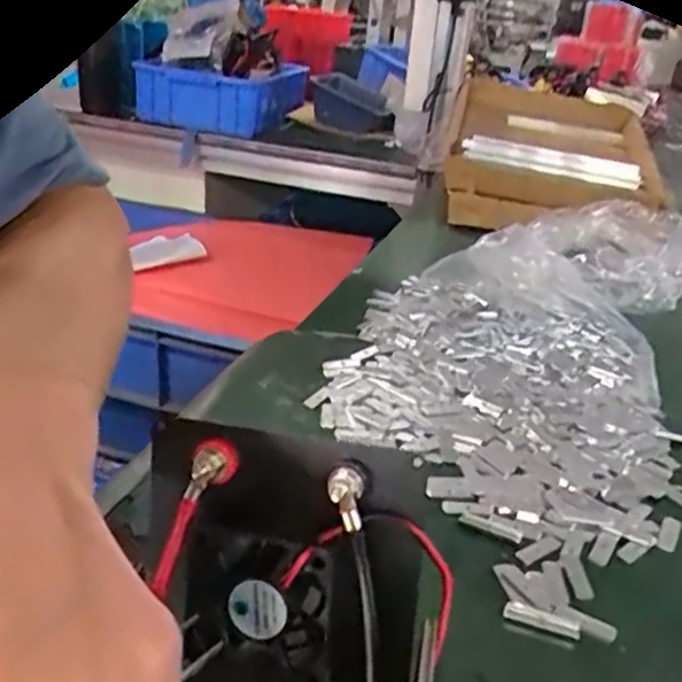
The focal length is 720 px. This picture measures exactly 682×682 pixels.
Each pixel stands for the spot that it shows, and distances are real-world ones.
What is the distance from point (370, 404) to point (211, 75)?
0.696m

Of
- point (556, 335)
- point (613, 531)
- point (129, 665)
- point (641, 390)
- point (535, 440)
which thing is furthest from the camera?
point (556, 335)

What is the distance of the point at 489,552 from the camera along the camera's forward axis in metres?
0.335

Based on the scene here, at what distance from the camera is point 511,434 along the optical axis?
420 mm

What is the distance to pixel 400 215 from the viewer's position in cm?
103.3

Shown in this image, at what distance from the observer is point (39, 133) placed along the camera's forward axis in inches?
12.63

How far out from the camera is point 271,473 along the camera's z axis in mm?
243

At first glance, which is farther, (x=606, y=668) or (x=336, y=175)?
(x=336, y=175)

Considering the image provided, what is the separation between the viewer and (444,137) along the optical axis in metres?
0.871

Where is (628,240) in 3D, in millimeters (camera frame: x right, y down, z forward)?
(263, -92, 664)

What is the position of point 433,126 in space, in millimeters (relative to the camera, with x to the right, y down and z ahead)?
(115, -265, 899)

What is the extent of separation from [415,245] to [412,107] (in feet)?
0.592

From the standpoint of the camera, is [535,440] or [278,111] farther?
[278,111]

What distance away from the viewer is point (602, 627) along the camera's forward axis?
0.296 m

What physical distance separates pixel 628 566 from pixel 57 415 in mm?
260

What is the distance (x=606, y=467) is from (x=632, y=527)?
43 mm

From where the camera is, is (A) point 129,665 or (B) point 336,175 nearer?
(A) point 129,665

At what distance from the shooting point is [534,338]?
1.684 feet

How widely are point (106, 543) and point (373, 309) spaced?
1.315 feet

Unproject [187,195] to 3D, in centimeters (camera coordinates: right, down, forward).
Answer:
(-24.1, -22.8, 114.0)

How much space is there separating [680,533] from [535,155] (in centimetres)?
52.2

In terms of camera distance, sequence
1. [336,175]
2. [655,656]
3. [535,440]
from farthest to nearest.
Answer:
1. [336,175]
2. [535,440]
3. [655,656]

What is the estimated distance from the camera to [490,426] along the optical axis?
42.4 centimetres
